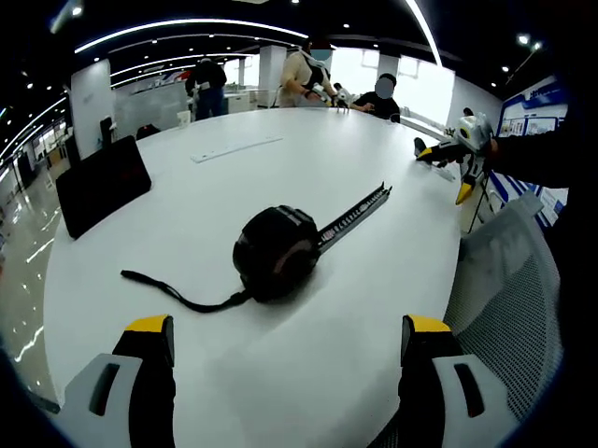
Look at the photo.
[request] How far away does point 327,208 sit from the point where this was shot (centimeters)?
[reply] around 33.7 centimeters
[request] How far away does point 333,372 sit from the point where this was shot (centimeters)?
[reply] around 14.5 centimeters
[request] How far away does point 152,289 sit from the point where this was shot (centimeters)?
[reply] around 18.5 centimeters
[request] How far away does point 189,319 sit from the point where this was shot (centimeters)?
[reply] around 16.8 centimeters
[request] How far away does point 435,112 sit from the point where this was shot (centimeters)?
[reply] around 306.0 centimeters
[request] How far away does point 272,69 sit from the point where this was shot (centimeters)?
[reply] around 454.2 centimeters
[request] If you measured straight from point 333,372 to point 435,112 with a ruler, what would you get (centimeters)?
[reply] around 509.0 centimeters
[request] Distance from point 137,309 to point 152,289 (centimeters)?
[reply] around 3.3 centimeters
